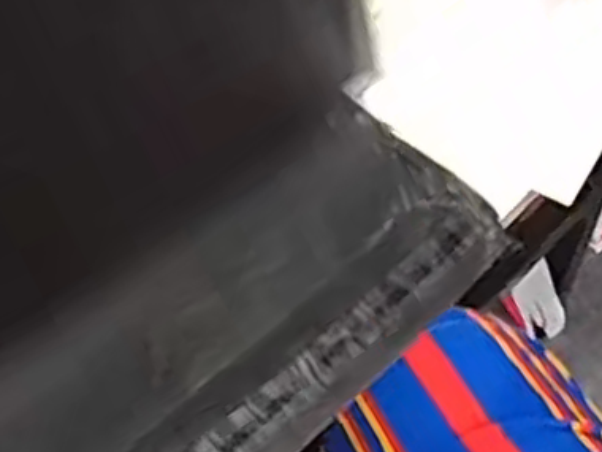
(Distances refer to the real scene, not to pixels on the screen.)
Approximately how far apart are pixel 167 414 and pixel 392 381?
0.16 m

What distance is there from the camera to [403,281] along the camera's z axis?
1.367 ft

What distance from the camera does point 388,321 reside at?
1.353 feet

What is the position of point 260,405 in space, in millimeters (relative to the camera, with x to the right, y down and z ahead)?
(-16, 74, 401)

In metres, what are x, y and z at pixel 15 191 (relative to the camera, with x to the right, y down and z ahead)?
(-0.116, -0.015, 0.407)

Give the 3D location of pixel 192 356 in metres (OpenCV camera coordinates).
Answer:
(-0.044, 0.054, 0.409)

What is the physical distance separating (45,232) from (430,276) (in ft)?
0.54

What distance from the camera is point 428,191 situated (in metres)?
0.45

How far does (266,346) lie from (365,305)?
46mm

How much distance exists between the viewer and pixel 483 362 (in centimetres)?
52.2

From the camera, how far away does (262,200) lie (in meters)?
0.46

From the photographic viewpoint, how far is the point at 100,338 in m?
0.41

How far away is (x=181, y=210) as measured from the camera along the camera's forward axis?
1.366 ft

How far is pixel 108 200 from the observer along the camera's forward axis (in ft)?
1.35

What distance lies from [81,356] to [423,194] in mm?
168

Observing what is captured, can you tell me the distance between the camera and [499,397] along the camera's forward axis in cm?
50.1
